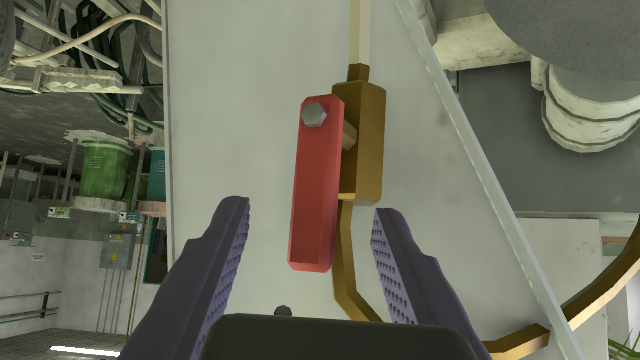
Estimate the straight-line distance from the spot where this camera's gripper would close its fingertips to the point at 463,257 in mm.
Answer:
92

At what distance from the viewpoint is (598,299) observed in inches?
8.28

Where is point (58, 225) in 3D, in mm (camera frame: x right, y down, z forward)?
(-5464, 951, 8500)

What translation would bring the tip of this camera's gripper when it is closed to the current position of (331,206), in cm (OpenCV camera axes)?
(0.8, -0.7, -1.6)

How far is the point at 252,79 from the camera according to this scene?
11.86 inches

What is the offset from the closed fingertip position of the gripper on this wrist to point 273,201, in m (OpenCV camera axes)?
(-0.027, -0.002, 0.103)

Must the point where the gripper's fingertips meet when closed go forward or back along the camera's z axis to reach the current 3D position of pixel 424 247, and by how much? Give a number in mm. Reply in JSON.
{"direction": "forward", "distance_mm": 53}

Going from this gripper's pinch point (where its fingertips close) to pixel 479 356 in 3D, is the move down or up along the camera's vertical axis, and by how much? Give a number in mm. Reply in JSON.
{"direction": "down", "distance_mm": 22}

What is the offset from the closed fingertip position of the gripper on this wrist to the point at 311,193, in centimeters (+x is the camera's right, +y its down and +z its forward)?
(0.0, -1.2, -1.4)

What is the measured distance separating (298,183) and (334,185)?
0.047ft

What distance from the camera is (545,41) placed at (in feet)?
0.942

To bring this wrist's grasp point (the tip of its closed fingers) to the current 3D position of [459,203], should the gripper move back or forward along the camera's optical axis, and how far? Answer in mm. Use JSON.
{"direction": "forward", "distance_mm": 49}

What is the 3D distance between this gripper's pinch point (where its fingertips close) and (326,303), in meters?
0.091

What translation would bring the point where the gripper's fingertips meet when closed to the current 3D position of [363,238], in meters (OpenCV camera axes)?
(0.029, 0.017, 0.069)

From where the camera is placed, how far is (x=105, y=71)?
1415 mm

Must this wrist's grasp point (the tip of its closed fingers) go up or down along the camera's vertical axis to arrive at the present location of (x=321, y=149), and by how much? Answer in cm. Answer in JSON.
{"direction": "up", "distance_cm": 2.8}

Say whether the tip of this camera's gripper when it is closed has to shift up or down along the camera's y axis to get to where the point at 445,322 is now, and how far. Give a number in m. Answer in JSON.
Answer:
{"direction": "down", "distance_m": 0.018}

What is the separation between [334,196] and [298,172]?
0.017 metres

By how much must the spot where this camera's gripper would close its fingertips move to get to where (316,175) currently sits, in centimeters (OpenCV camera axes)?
(0.2, -1.8, -1.3)

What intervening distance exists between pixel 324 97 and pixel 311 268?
0.218 ft
